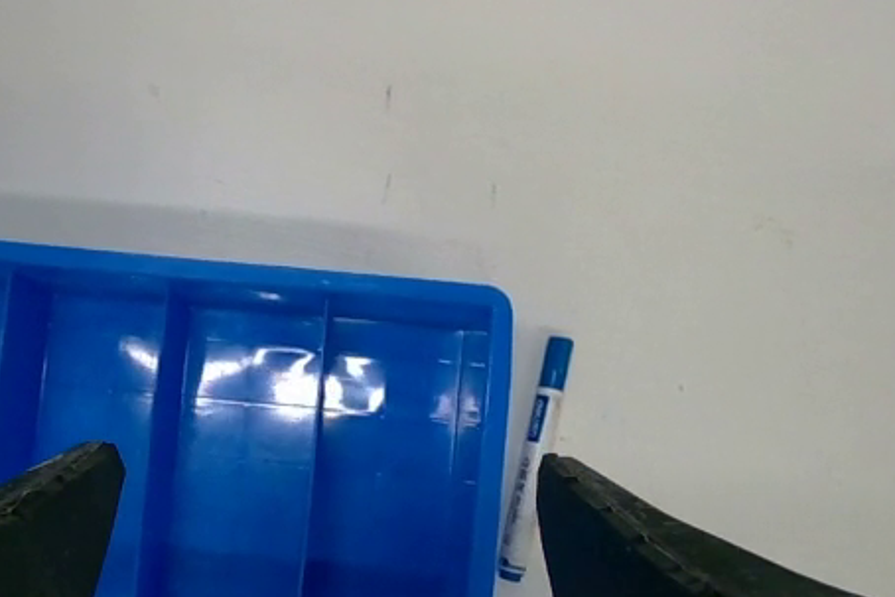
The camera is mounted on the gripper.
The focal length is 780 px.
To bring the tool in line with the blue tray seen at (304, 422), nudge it left.
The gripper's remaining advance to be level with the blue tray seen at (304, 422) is 7 in.
